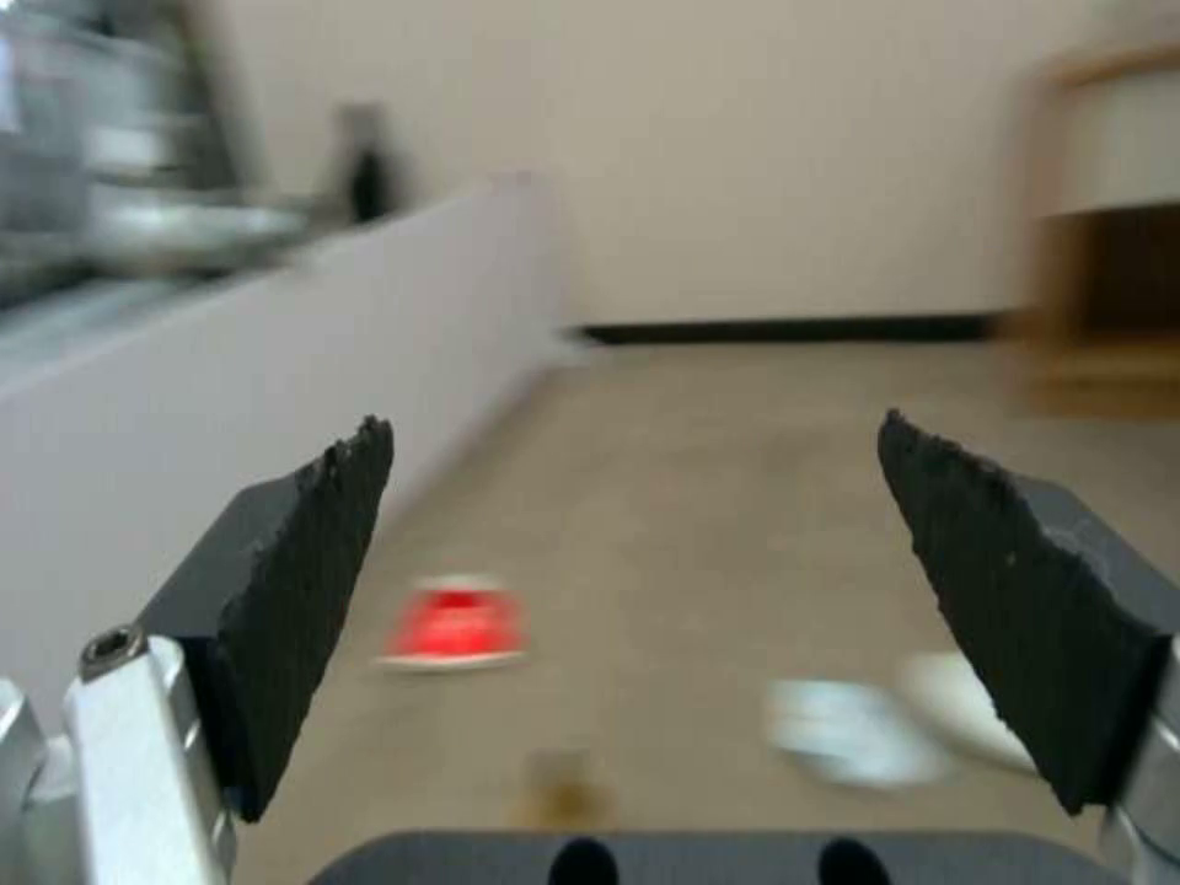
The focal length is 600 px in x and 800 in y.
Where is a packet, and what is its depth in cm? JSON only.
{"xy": [456, 623], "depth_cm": 87.9}
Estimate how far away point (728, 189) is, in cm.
149.9
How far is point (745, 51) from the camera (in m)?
1.389
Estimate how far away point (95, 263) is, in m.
1.285
